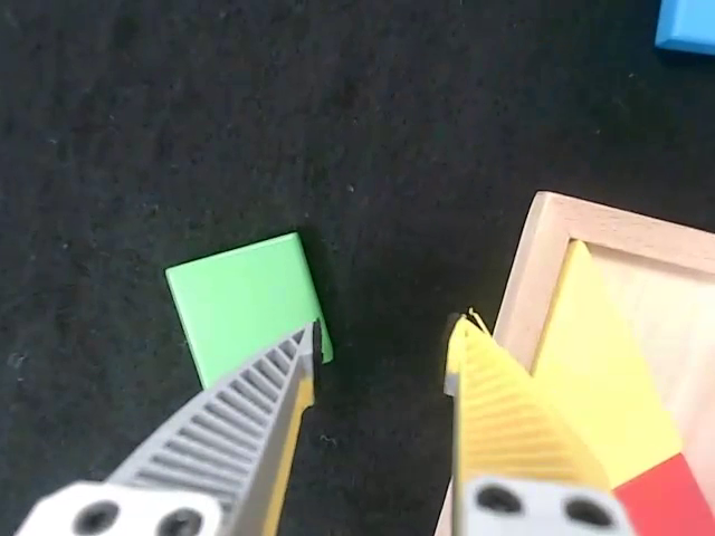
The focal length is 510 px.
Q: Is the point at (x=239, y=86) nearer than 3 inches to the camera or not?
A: No
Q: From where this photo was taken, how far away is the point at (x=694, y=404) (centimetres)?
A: It's roughly 14.6 centimetres from the lens.
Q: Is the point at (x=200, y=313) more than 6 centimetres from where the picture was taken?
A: Yes
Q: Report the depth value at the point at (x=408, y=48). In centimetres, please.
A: Roughly 13.1 centimetres.
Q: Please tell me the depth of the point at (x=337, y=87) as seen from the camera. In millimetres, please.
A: Roughly 132 millimetres.
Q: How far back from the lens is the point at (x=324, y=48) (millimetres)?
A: It's 130 millimetres away.
